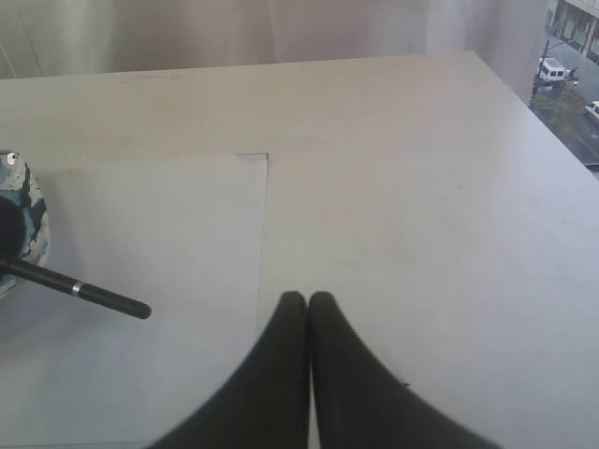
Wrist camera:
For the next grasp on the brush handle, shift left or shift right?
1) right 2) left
2) left
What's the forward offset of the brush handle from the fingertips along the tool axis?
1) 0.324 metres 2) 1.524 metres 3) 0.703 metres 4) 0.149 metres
4) 0.149 metres
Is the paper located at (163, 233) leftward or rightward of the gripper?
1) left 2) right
1) left
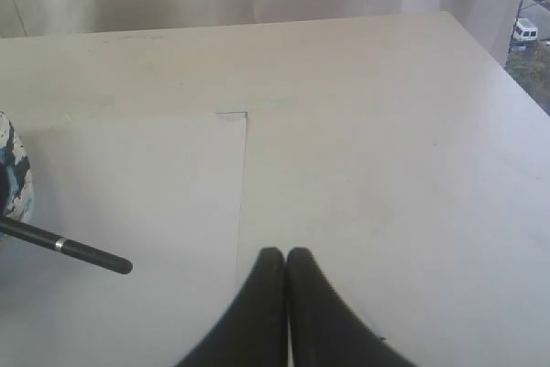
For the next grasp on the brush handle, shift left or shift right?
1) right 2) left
2) left
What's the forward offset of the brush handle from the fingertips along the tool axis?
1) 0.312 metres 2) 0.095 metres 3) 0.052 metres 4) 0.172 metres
4) 0.172 metres
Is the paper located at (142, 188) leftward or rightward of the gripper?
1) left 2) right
1) left
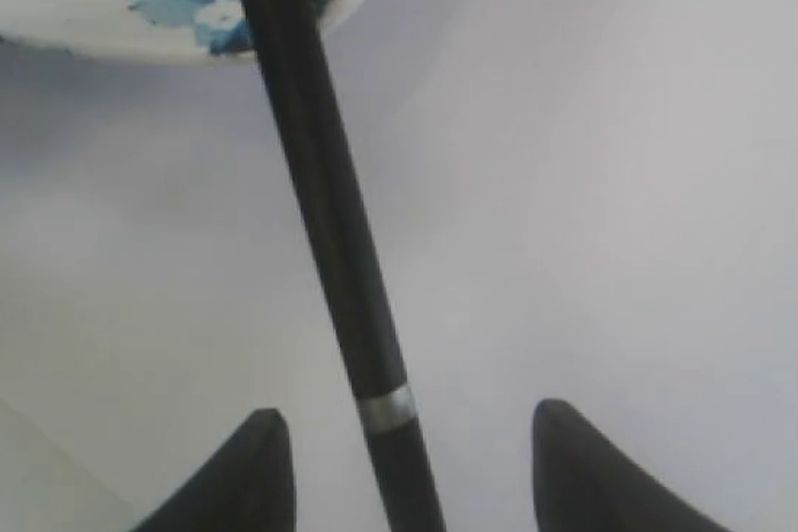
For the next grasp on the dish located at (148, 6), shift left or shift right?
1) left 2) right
1) left
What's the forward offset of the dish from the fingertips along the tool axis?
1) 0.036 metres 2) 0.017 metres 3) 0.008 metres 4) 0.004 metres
1) 0.036 metres
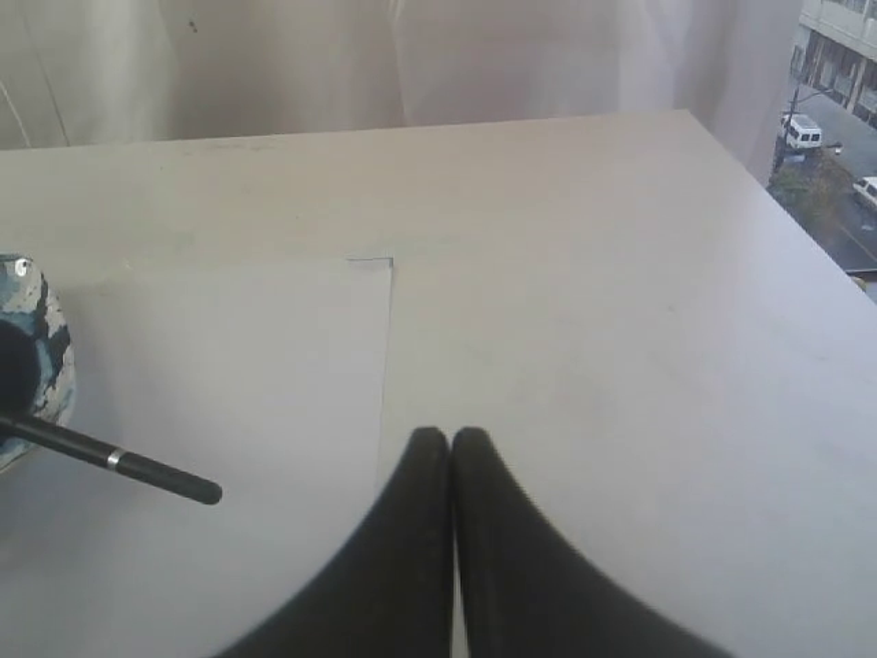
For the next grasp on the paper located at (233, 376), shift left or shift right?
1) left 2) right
1) left
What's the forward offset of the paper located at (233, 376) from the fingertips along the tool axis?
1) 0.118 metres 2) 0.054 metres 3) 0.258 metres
3) 0.258 metres
